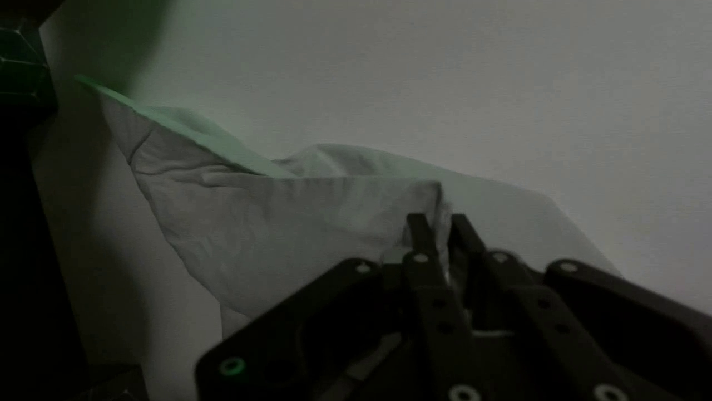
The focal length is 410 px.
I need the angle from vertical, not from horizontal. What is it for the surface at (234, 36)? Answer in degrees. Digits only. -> 90
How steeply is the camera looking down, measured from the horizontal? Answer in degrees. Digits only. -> 59
